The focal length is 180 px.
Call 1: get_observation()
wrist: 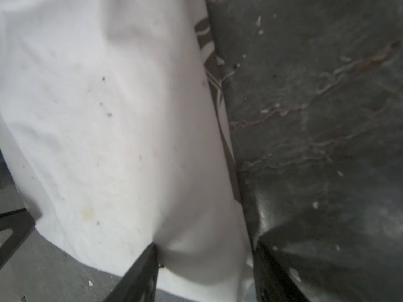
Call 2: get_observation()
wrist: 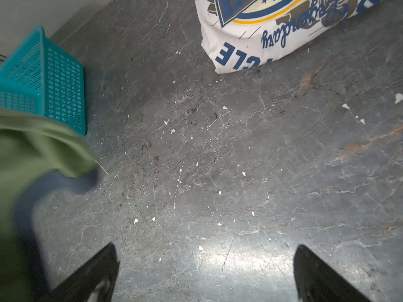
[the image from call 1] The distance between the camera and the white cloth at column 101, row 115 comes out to 79 mm.
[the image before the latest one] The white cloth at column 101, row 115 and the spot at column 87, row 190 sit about 48 mm from each other.
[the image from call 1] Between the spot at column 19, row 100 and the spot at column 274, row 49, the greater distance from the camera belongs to the spot at column 19, row 100.
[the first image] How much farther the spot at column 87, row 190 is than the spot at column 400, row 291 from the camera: 37 mm.
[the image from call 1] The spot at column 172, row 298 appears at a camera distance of 141 mm.
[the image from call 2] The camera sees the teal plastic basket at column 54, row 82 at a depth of 418 mm.
